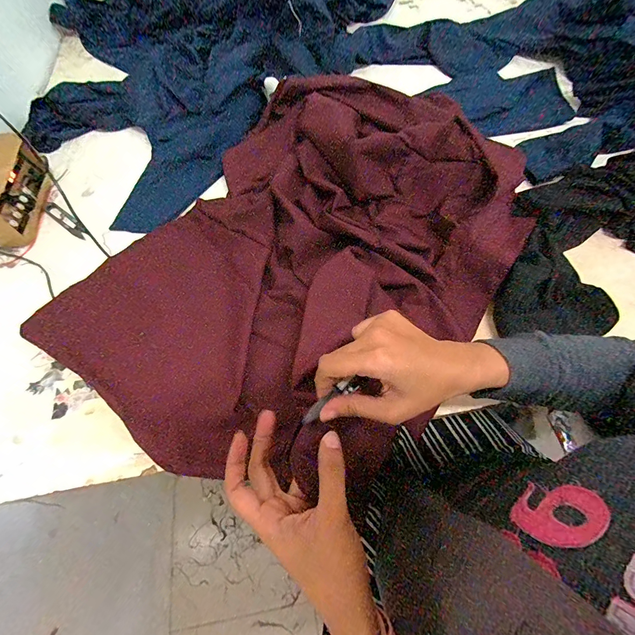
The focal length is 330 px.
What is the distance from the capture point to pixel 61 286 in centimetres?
49.0

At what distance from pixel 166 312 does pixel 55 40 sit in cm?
85.6

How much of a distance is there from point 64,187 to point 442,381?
2.268ft

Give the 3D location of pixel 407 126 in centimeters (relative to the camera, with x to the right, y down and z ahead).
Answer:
(14.9, -31.6, 54.5)

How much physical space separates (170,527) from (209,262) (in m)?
0.873

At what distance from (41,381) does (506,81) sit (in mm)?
1025

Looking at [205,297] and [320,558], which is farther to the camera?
[205,297]

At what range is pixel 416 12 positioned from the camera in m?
0.885

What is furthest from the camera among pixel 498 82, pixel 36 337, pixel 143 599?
pixel 143 599

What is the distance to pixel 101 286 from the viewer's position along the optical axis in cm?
47.9

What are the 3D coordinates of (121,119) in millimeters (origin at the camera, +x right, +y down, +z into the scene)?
(-394, -400, 665)

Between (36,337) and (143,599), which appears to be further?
(143,599)

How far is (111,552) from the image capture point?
767 mm

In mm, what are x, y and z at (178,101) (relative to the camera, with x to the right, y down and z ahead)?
(-279, -433, 662)

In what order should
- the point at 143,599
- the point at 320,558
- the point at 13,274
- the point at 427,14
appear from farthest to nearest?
1. the point at 427,14
2. the point at 143,599
3. the point at 13,274
4. the point at 320,558

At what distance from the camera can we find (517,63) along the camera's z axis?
718mm

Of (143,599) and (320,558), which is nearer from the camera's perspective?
(320,558)

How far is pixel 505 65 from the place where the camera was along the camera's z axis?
711 millimetres

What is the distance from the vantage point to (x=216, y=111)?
2.127 ft

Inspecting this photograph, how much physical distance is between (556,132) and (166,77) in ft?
2.525

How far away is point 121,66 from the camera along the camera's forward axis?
777 millimetres

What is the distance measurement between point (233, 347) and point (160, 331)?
3.93 inches

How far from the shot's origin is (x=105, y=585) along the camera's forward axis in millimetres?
734
